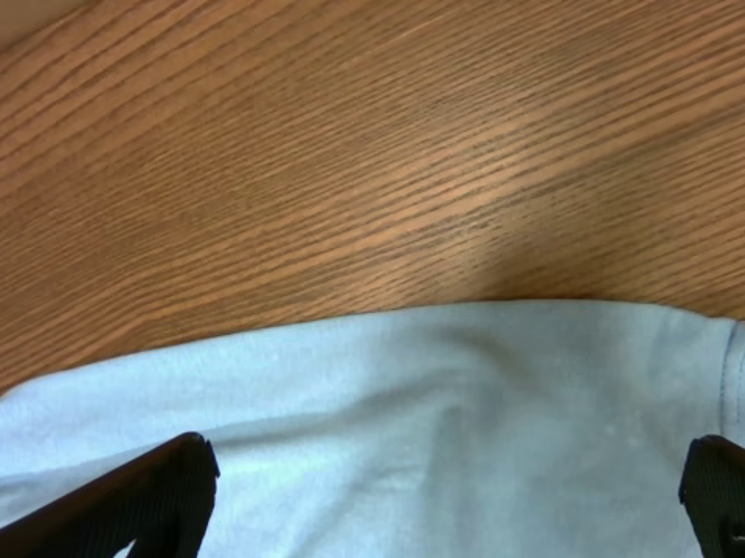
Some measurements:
**Question:** The fabric near (475, 428) sits on which side of the fingers, left or right?
**Answer:** right

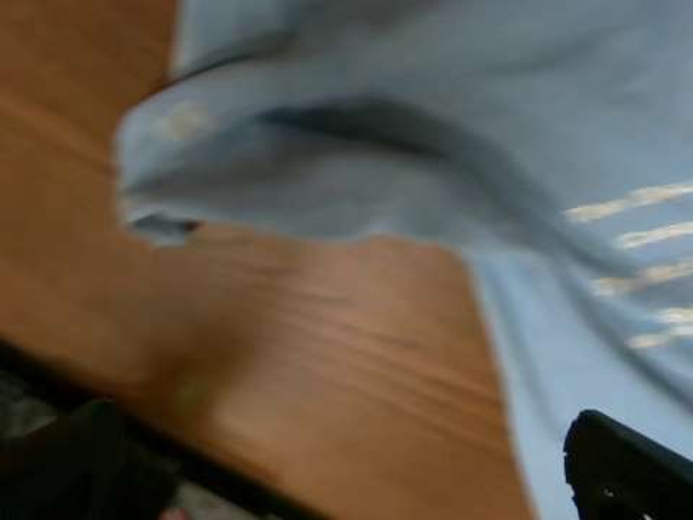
**Question:** The cloth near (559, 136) sits on which side of the fingers, left or right?
**Answer:** right

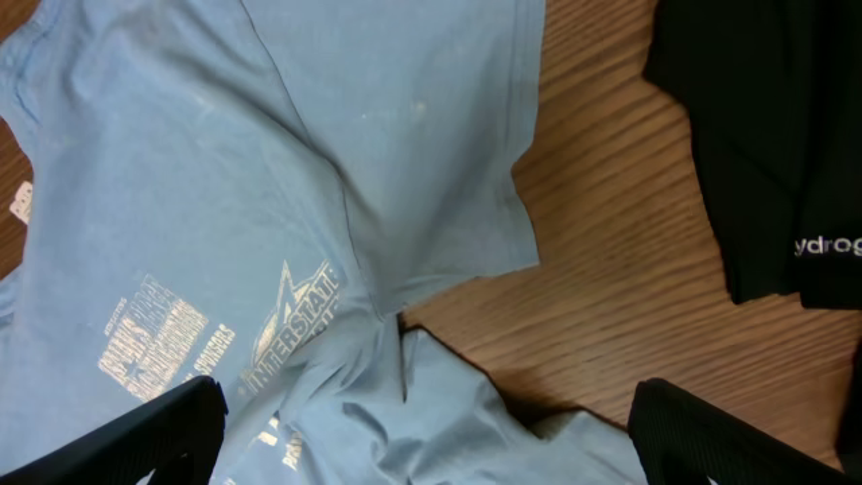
**Question:** The light blue t-shirt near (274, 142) sits on which side of the fingers, left or right?
**Answer:** left

